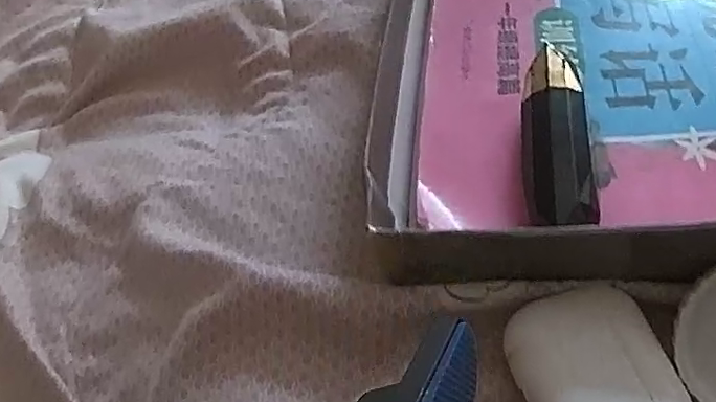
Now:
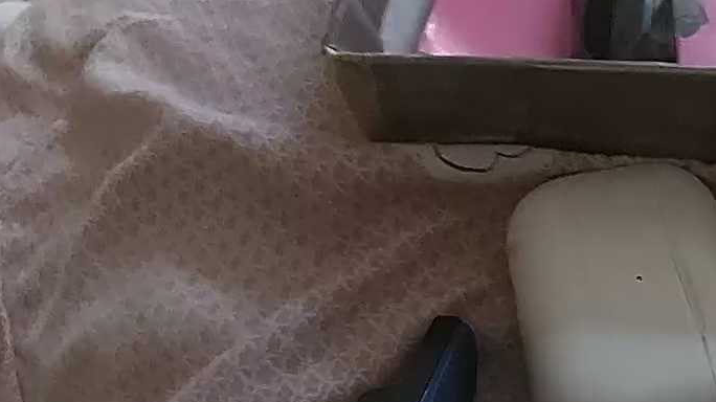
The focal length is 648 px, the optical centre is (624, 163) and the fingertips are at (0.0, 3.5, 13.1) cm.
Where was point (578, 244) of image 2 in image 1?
[556, 342]
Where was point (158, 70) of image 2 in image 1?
[202, 229]
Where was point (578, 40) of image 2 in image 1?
[531, 207]
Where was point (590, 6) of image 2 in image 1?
[536, 182]
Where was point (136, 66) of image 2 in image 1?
[182, 225]
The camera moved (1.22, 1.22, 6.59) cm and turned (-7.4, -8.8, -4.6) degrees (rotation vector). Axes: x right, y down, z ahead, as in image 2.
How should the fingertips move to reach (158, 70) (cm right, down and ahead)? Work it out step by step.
Same point in image 1: (202, 229)
Lens distortion: too large to triangulate
Estimated depth: about 14.2 cm
Right of the camera: about -12.7 cm
Down from the camera: about -2.5 cm
Offset = (right, down, depth) - fingertips = (-12.7, -2.5, 14.2) - (0.0, 3.5, 13.1) = (-12.7, -6.0, 1.1) cm
Between the fingers? no
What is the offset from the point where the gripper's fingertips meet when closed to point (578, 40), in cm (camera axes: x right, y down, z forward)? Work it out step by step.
Same point in image 1: (531, 207)
Lens distortion: small
Without the rotation = (531, 207) rotated by (7.4, 8.8, 4.6) degrees = (631, 120)
Parallax in y = 120 - 40 = 80 px
Pixels from centre = 120 - 163 = -43 px
Depth = (focal length * move down - pixels from centre * move ahead) / parallax = (648 * 1.22 - (-43) * 6.59) / 80 = (790.56 - (-283.37)) / 80 = 1073.93 / 80 = 13.4 cm
Right of the camera = (x - centre x) * depth / focal length = (578 - 624) * 13.4 / 648 = -1.0 cm
Down from the camera = (y - centre y) * depth / focal length = (40 - 163) * 13.4 / 648 = -2.5 cm
Offset = (right, down, depth) - fingertips = (-1.0, -2.5, 13.4) - (0.0, 3.5, 13.1) = (-1.0, -6.0, 0.3) cm
Between the fingers? no
